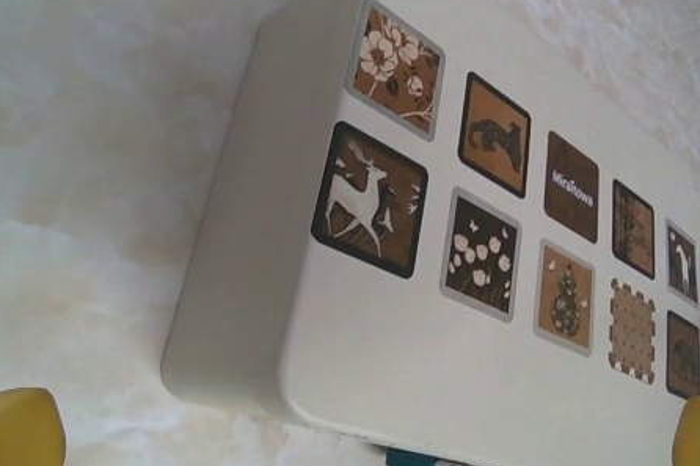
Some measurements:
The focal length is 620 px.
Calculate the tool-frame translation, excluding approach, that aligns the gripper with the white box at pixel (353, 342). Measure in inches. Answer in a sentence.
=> Shift 0.2 inches to the left and 1.6 inches down.
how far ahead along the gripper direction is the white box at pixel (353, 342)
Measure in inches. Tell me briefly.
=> Approximately 2.7 inches.
